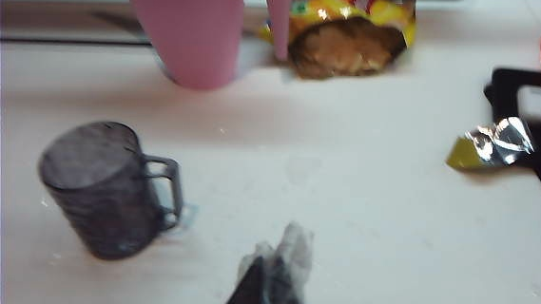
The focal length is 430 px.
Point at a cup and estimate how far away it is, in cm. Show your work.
Position in the image: (93, 169)
Endpoints: (77, 127), (154, 238)
Span in pixels = √((154 − 77)² + (238 − 127)²) = 135 px
True span ≈ 12.0 cm
Distance = focal length × true span / span in pixels = 430 × 12.0 / 135 = 38.2 cm
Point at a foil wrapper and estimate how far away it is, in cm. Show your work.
Position in the image: (495, 145)
Endpoints: (447, 160), (530, 134)
Span in pixels = √((530 − 447)² + (160 − 134)²) = 87 px
True span ≈ 9.0 cm
Distance = focal length × true span / span in pixels = 430 × 9.0 / 87 = 44.5 cm
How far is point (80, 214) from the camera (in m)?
0.345
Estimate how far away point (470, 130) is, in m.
0.506
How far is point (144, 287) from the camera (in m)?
0.368
